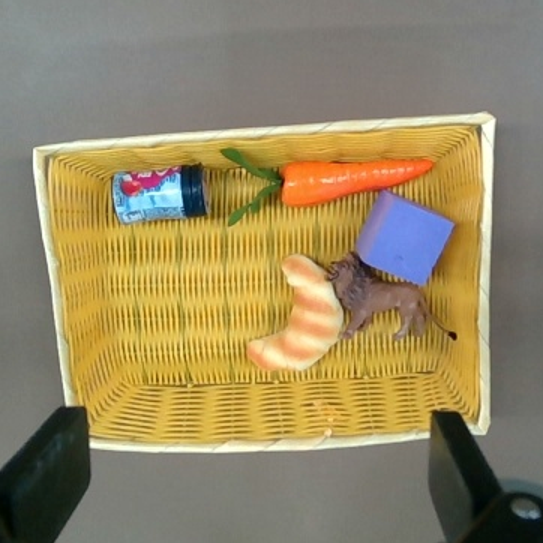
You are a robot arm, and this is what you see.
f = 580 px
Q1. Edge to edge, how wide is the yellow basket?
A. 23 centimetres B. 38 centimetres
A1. B.

